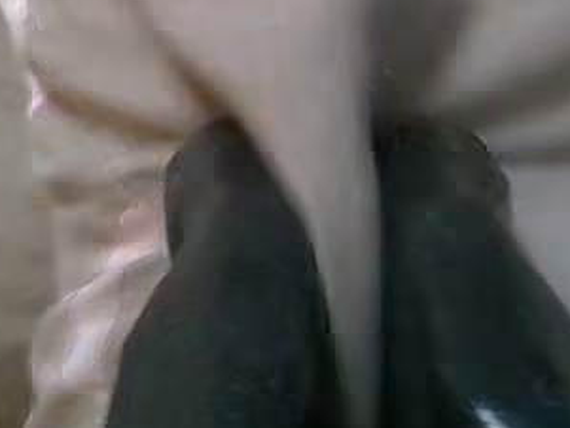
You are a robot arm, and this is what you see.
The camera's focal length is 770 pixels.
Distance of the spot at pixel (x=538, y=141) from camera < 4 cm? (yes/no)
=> No
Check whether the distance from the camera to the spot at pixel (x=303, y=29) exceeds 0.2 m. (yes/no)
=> No
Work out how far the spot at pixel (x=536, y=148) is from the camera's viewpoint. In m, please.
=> 0.093 m
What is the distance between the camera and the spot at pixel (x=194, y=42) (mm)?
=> 86 mm
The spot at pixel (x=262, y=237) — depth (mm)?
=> 65 mm
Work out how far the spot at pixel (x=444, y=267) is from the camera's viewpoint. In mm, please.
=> 63 mm
